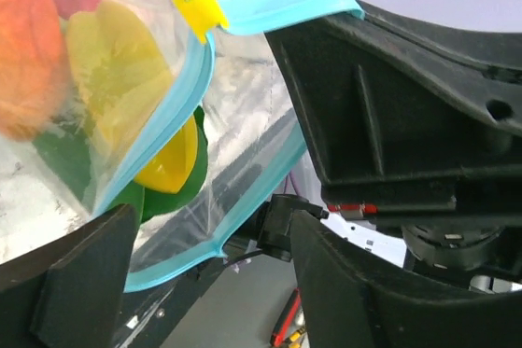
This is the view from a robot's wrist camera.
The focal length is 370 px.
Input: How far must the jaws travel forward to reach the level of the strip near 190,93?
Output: 0.016 m
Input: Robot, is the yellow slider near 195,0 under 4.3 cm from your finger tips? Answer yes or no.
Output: no
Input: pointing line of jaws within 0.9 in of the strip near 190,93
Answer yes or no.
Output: no
